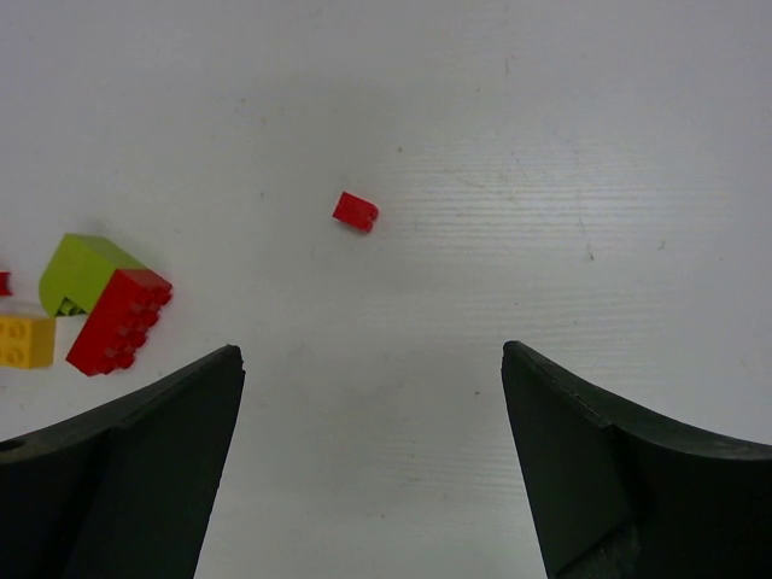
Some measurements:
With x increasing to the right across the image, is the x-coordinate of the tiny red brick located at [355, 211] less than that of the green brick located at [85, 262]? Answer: No
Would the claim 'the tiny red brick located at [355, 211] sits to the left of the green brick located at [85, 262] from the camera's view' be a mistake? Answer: Yes
